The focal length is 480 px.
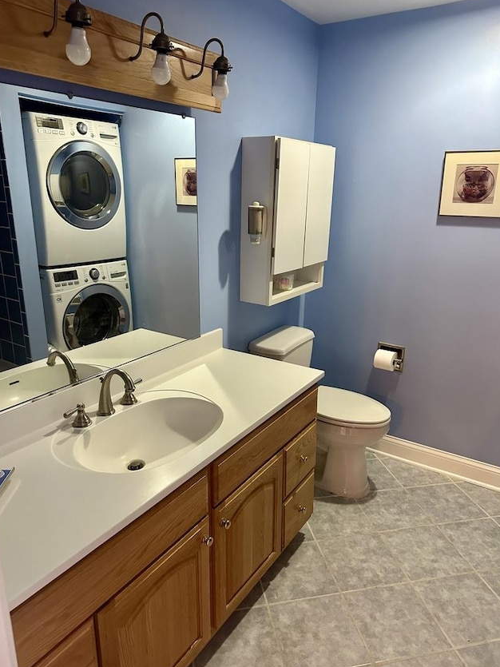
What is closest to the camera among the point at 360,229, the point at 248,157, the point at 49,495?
the point at 49,495

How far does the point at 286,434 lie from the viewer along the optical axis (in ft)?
5.88

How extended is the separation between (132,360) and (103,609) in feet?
2.89

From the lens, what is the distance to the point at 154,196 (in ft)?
5.84

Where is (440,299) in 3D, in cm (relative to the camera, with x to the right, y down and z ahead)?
(103, -19, 258)

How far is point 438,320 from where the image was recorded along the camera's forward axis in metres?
2.61

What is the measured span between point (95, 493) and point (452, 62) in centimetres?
245

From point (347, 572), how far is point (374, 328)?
1.35 metres

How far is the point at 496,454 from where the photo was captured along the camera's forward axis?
2.60 m

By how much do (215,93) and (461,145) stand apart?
1333 mm

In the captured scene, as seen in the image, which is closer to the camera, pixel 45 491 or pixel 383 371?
pixel 45 491

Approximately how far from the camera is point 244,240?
2247mm

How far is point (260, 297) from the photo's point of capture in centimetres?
227

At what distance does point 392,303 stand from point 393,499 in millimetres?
1066

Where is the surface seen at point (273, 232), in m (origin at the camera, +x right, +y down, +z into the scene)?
(0.11, -0.46, 2.17)

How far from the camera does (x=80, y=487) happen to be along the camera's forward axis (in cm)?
118

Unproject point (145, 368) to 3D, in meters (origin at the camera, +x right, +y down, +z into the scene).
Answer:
(-0.40, 0.13, 1.83)

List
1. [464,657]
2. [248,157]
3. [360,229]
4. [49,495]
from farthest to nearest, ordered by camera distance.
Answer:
[360,229], [248,157], [464,657], [49,495]

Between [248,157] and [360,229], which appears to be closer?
[248,157]

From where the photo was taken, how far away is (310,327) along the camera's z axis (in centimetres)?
305

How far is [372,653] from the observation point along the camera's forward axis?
1677 mm

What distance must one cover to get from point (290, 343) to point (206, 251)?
72 centimetres

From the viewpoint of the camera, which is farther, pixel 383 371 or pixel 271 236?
pixel 383 371
